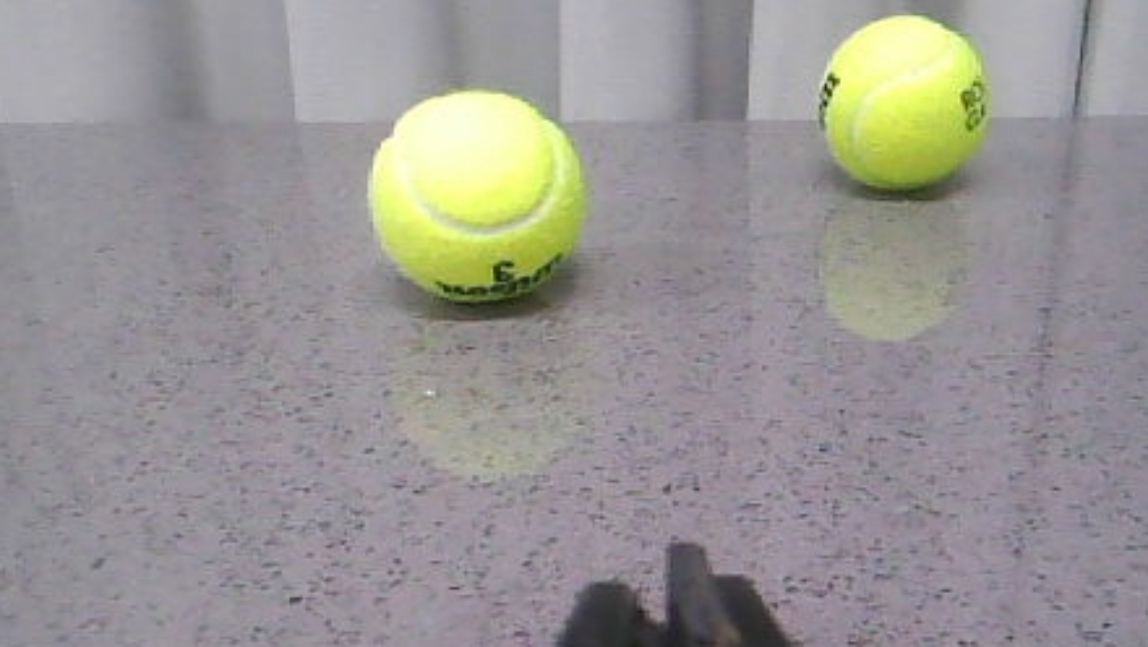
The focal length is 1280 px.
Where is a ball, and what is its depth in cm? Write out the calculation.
Pixel: (476, 183)
Edges: (369, 196), (585, 196)
Span in the image = 585 - 369 = 216 px
Physical span ≈ 6.7 cm
Depth = focal length × physical span / span in the image = 1280 × 6.7 / 216 = 39.7 cm
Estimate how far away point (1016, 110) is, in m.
0.639
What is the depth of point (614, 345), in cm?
38.4
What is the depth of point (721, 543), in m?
0.285
